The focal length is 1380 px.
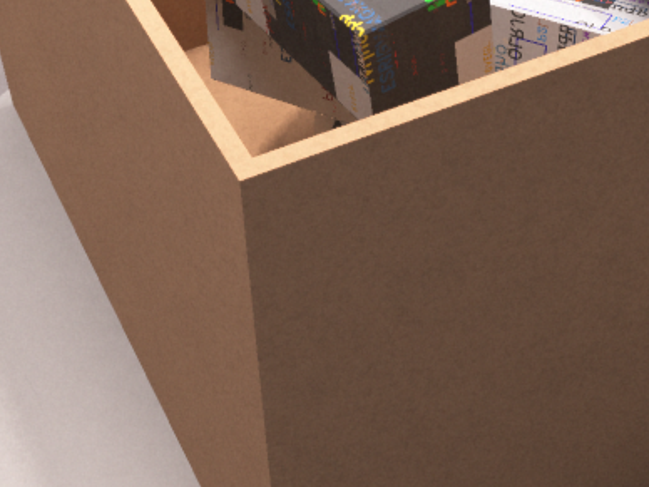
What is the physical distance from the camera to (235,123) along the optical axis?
610 millimetres

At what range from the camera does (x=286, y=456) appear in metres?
0.36

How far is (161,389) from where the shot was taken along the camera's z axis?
495mm

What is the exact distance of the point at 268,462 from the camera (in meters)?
0.36

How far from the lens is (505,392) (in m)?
0.39

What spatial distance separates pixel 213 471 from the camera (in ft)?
1.47

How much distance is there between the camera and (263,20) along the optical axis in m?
0.43
